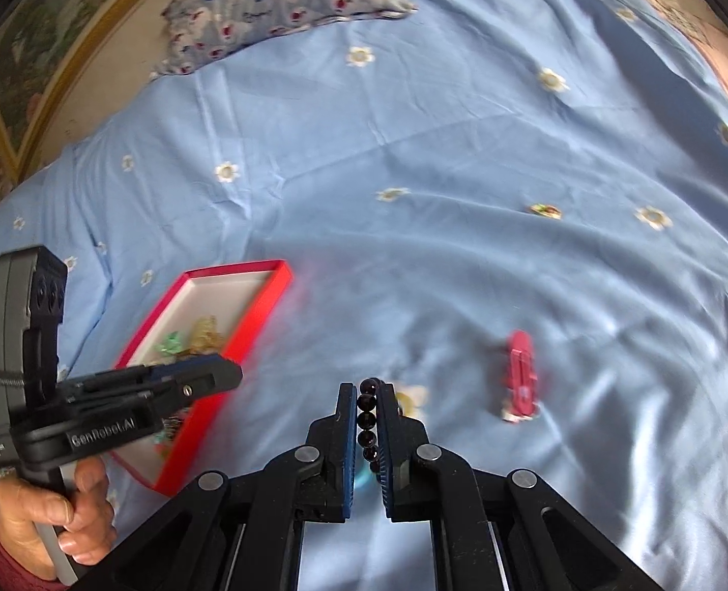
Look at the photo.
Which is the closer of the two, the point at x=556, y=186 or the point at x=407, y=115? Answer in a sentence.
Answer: The point at x=556, y=186 is the nearer one.
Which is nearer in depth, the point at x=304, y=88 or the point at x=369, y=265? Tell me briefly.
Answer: The point at x=369, y=265.
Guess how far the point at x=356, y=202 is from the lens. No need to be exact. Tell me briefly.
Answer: Estimated at 43 centimetres.
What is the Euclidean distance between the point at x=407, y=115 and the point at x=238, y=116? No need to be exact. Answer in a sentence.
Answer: They're about 32 centimetres apart.
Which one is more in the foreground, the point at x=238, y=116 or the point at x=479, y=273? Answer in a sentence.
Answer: The point at x=479, y=273 is nearer the lens.
